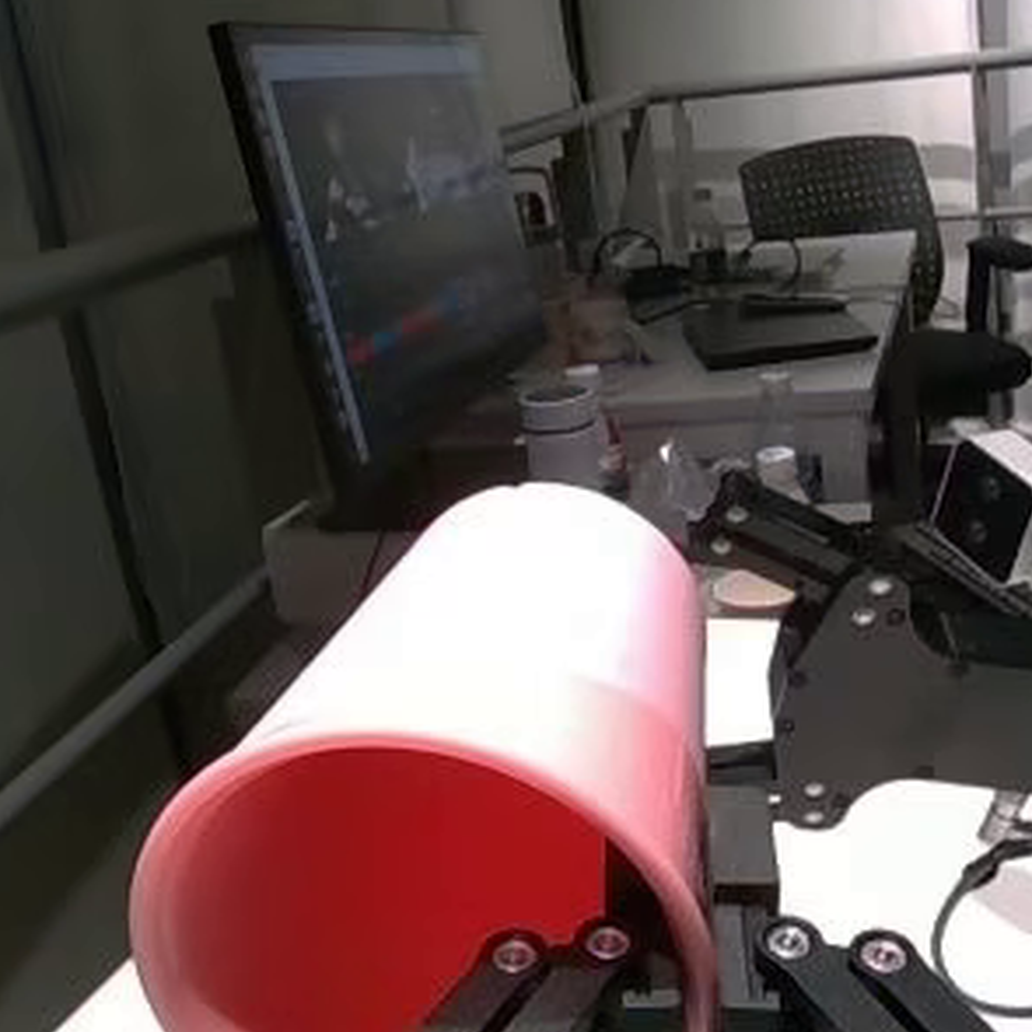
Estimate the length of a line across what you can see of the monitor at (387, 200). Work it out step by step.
Physical span ≈ 36.1 cm
Endpoints: (342, 32), (446, 420)
Span in the image = √((446 − 342)² + (420 − 32)²) = 402 px
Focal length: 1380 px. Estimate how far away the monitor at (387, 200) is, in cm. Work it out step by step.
Distance = focal length × physical span / span in the image = 1380 × 36.1 / 402 = 123.9 cm
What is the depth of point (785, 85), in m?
3.140
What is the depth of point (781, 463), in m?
1.150
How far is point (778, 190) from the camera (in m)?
3.036
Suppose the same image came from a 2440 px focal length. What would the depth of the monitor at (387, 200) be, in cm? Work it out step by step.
Distance = focal length × physical span / span in the image = 2440 × 36.1 / 402 = 219.1 cm
